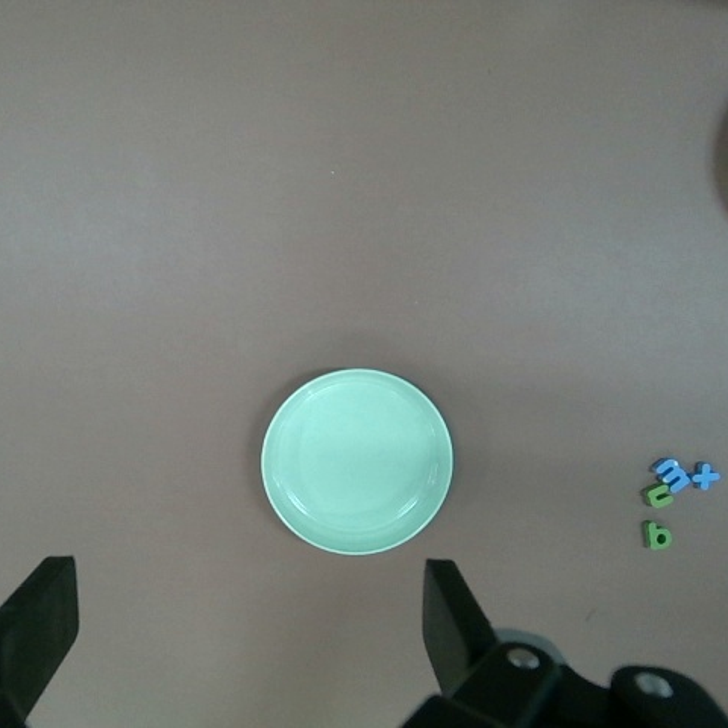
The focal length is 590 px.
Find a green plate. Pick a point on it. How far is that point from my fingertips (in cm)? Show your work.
Where the fingertips would meet: pixel (250, 592), depth ≈ 16.4 cm
Green plate: pixel (358, 454), depth ≈ 63.6 cm
Forward = object depth − fingertip depth = 63.6 − 16.4 = 47.2 cm
Right of the fingertips ≈ 8.8 cm
Down from the fingertips ≈ 2.8 cm
Total distance = √(forward² + right² + down²) = √(47.2² + 8.8² + 2.8²) = 48.1 cm
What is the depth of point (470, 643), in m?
0.114
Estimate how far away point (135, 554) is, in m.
0.652
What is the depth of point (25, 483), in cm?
64.1
